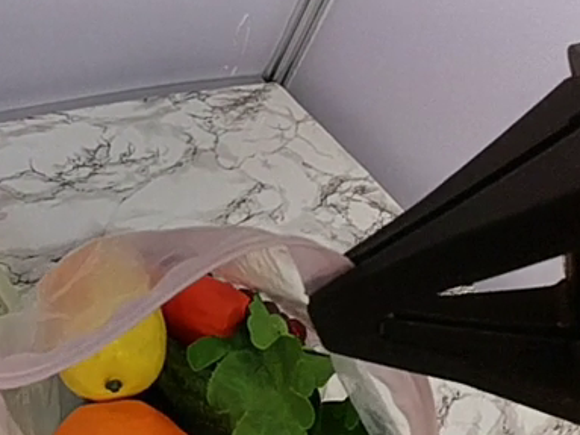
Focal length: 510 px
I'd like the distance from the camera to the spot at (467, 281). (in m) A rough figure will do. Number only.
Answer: 0.09
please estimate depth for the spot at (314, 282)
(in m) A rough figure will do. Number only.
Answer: 0.11
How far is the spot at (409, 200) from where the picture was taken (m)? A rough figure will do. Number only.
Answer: 0.71
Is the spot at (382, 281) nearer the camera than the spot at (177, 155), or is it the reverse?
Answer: spot at (382, 281)
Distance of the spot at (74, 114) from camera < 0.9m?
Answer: Yes
